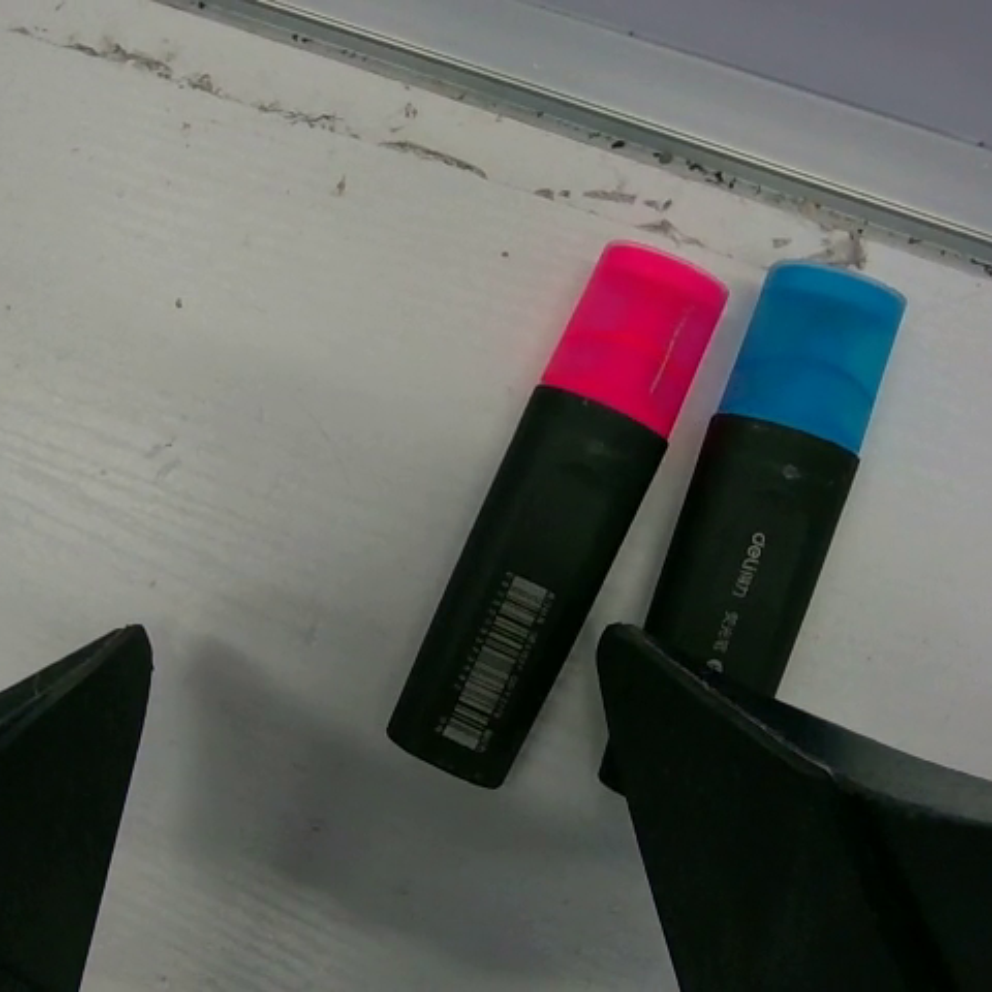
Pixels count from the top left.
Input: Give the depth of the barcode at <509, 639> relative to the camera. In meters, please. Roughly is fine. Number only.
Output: 0.15
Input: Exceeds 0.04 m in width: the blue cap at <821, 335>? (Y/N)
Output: N
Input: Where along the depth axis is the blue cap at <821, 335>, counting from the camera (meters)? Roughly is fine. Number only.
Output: 0.15
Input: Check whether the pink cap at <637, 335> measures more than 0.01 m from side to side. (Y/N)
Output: Y
